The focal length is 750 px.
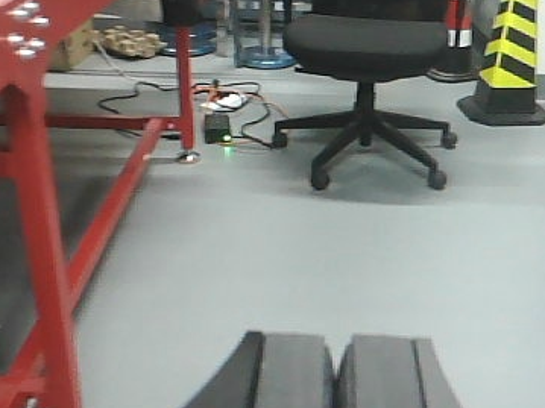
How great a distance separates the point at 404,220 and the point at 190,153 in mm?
764

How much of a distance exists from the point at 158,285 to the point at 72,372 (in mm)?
563

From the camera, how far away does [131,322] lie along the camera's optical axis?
1689 millimetres

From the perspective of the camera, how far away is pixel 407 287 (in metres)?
1.831

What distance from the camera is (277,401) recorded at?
0.335 feet

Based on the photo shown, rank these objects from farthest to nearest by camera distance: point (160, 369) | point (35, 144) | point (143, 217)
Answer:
point (143, 217) > point (160, 369) > point (35, 144)

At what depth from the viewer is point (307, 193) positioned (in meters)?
2.328

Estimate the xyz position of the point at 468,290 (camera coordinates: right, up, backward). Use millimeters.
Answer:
(476, -209, -1817)

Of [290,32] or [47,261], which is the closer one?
[47,261]

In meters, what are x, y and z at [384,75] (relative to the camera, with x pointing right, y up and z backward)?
(0.323, 0.370, -2.172)

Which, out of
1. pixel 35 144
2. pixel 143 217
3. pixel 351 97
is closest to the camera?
pixel 35 144

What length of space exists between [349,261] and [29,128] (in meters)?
1.059

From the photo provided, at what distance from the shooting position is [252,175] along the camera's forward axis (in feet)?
8.050

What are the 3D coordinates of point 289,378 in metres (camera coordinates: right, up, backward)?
(0.002, -0.025, -0.107)

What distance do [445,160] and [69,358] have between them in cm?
167.2

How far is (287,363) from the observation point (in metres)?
0.110

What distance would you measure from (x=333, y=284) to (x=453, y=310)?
0.293 m

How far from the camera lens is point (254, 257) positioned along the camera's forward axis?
1.956m

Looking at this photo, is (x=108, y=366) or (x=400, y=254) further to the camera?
(x=400, y=254)

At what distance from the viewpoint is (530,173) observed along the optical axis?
2.494 m

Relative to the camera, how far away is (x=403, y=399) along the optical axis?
103 millimetres

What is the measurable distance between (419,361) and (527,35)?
300.5 cm

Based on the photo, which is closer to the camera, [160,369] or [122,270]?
[160,369]
